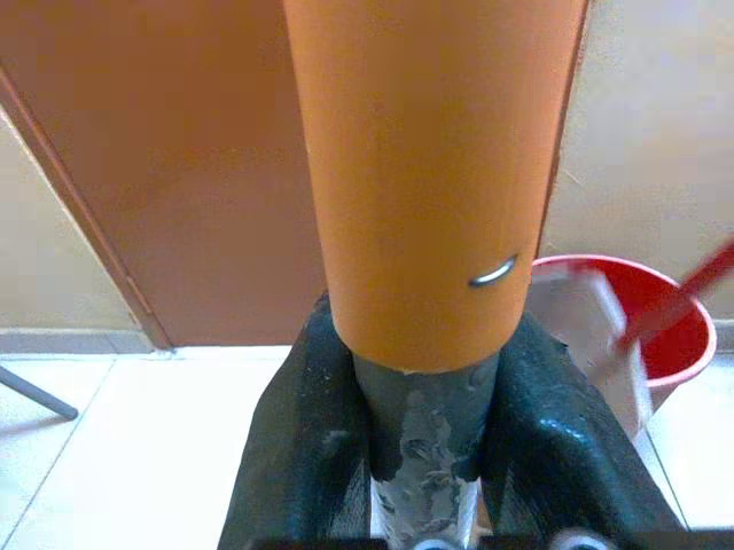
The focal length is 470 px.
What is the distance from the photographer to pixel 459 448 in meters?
0.07

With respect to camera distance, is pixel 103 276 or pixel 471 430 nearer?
pixel 471 430

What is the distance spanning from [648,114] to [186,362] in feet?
3.22

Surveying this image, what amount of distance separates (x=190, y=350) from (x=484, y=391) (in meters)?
1.09

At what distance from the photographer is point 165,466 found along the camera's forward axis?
86.5 cm

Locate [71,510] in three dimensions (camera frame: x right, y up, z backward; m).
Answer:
(-0.535, -0.420, -0.827)

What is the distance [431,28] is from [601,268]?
80.0 centimetres

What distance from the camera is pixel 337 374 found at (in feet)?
0.21

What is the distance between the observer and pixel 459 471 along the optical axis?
0.07 m

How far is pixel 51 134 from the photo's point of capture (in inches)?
28.92

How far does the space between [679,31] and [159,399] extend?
1.08 metres

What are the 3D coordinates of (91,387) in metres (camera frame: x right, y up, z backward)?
(-0.608, -0.244, -1.004)

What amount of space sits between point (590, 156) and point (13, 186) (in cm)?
96.4

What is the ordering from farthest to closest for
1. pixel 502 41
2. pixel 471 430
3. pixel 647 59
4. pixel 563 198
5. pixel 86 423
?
pixel 86 423 → pixel 563 198 → pixel 647 59 → pixel 471 430 → pixel 502 41

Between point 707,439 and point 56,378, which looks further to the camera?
point 56,378

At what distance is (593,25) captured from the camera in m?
0.58

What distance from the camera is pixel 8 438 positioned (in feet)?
3.06

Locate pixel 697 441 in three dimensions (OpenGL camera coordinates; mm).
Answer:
(582, -297, -826)

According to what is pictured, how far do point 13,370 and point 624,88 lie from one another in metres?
1.33

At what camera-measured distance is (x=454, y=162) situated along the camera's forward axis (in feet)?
0.16

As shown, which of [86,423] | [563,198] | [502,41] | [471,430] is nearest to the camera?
[502,41]

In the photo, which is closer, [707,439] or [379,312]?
[379,312]

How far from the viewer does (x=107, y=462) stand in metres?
0.88
